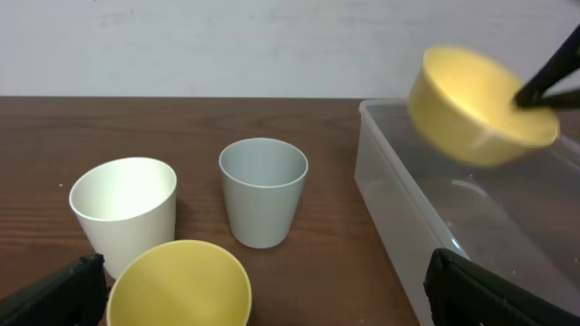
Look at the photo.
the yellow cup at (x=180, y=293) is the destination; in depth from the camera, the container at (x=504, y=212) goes closer
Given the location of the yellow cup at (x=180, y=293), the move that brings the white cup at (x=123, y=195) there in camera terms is 6.5 cm right, 5.8 cm down and 6.6 cm back.
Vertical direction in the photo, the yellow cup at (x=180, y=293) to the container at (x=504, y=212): up.
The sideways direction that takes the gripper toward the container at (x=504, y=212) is right.
